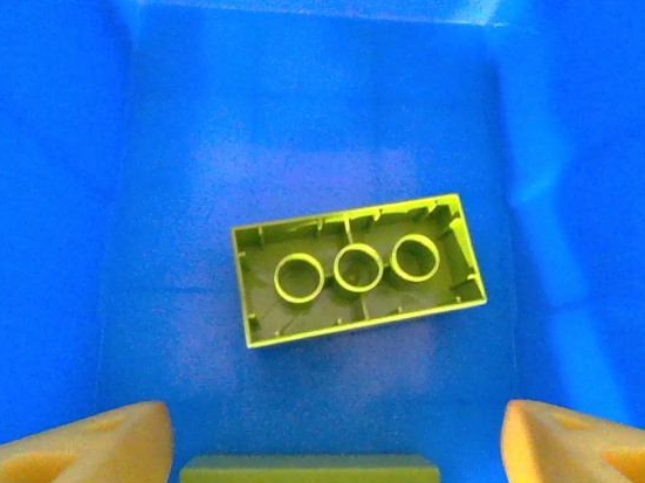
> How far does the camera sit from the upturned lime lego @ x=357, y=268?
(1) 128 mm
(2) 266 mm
1
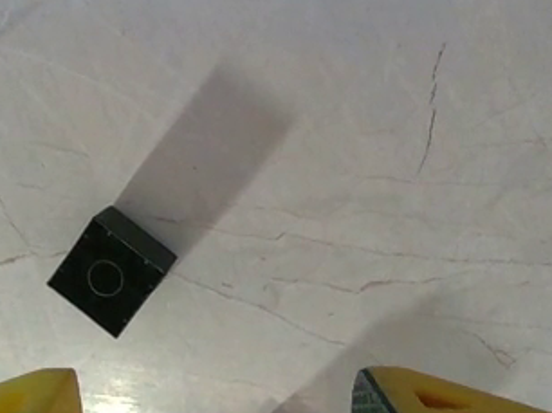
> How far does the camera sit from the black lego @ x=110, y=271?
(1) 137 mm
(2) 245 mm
2
